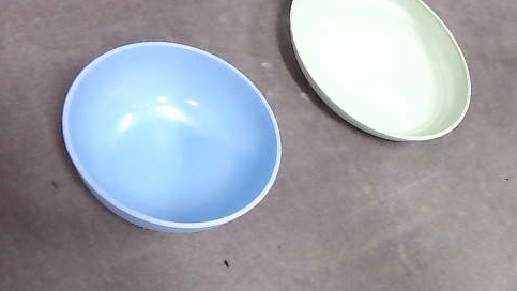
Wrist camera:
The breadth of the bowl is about 0.136 meters.
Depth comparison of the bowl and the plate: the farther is the plate.
